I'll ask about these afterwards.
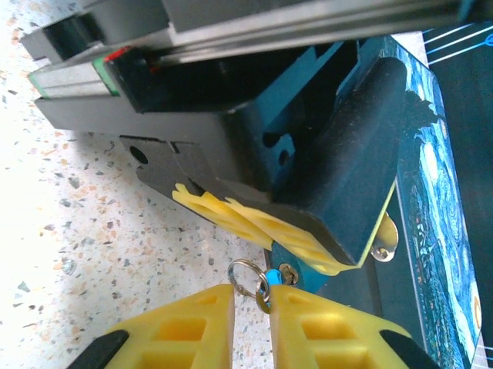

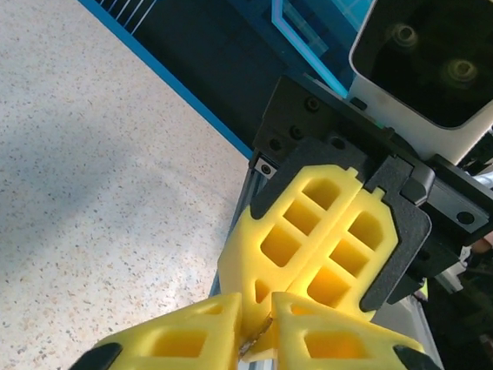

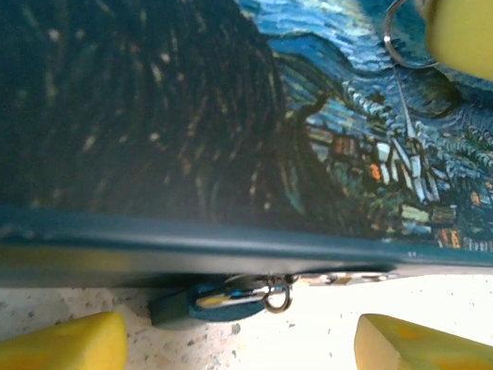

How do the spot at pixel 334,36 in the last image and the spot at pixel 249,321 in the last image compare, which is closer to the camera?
The spot at pixel 334,36 in the last image.
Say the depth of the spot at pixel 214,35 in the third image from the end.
3.8 centimetres.
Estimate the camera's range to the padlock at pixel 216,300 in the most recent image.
8.2 centimetres.
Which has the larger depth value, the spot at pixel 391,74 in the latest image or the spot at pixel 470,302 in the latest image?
The spot at pixel 470,302 in the latest image.
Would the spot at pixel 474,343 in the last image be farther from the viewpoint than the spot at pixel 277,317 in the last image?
No.
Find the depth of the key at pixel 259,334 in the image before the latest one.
9.3 centimetres.
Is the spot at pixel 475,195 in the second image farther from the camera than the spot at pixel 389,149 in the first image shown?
Yes.
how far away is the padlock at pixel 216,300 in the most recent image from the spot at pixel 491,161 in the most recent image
7.5 centimetres.
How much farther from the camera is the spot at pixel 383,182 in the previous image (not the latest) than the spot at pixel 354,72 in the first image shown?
4.9 centimetres.
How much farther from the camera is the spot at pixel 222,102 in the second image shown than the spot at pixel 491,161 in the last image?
60.1 centimetres.
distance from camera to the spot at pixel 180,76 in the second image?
68.1 centimetres.
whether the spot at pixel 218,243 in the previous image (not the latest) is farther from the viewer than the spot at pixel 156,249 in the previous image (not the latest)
Yes.
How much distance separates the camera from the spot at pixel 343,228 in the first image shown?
6.2 centimetres.
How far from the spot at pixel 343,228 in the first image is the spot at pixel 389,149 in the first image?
3.3 centimetres.
